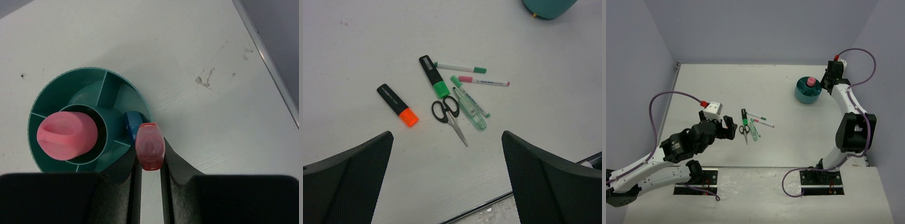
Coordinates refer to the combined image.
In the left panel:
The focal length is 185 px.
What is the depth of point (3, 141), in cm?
31.6
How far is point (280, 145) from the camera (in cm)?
28.7
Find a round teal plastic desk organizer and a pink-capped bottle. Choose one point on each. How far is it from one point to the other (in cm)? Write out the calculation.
Round teal plastic desk organizer: pixel (51, 86), depth ≈ 22.0 cm
Pink-capped bottle: pixel (66, 135), depth ≈ 14.6 cm
Gap in the image plane ≈ 7.4 cm
Depth gap = 22.0 - 14.6 = 7.4 cm
Straight-line distance = sqrt(gap in the image plane^2 + depth gap^2) = sqrt(7.4^2 + 7.4^2) = 10.5 cm
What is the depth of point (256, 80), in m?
0.290
